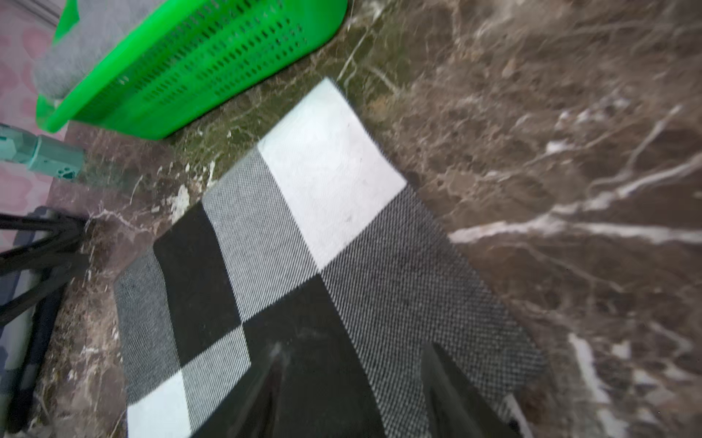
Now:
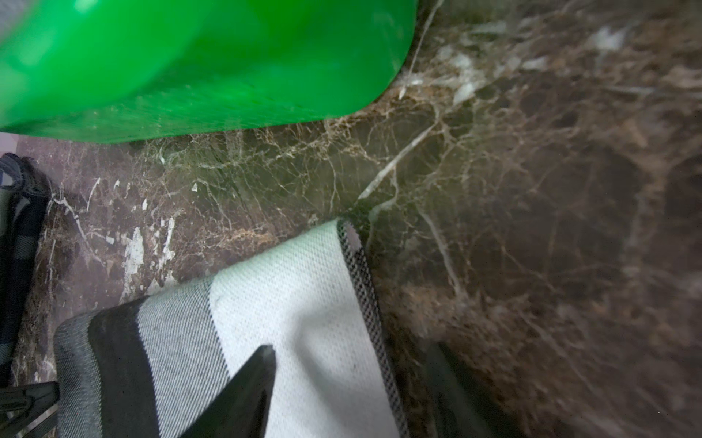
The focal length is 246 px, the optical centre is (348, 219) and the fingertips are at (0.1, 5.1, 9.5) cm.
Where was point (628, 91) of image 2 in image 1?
out of view
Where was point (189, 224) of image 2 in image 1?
[227, 156]
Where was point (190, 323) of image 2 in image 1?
[246, 170]
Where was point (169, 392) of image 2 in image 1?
[232, 233]
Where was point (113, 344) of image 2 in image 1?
[178, 239]
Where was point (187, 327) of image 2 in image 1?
[244, 175]
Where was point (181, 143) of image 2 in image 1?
[214, 116]
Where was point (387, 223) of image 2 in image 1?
[354, 82]
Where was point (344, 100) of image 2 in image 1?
[322, 26]
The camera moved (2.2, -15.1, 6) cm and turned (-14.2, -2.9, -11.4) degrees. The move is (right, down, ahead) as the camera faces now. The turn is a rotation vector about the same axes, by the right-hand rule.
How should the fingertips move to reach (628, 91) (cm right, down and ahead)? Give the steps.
Match in image 1: out of view, so can't triangulate
Depth ≈ 7.9 cm
Right of the camera ≈ 9.0 cm
Down from the camera ≈ -3.9 cm
From the fingertips = (right, down, depth) - fingertips = (9.0, -3.9, 7.9) - (0.1, 5.1, 9.5) = (8.9, -9.0, -1.6) cm
Would closing now pinch that exact spot? no
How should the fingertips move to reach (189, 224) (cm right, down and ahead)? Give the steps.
Match in image 1: (227, 156)
Lens distortion: small
Without the rotation = (227, 156) rotated by (14.2, 2.9, 11.4) degrees = (252, 63)
Parallax in y = 63 - 224 = -161 px
Pixels from centre = 63 - 219 = -156 px
Depth = (focal length * move down - pixels from centre * move ahead) / parallax = (246 * (-15.1) - (-156) * 6) / (-161) = (-3714.6 - (-936)) / (-161) = -2778.6 / (-161) = 17.3 cm
Right of the camera = (x - centre x) * depth / focal length = (189 - 348) * 17.3 / 246 = -11.2 cm
Down from the camera = (y - centre y) * depth / focal length = (224 - 219) * 17.3 / 246 = 0.4 cm
From the fingertips = (right, down, depth) - fingertips = (-11.2, 0.4, 17.3) - (0.1, 5.1, 9.5) = (-11.3, -4.7, 7.8) cm
Would closing now pinch that exact spot? no
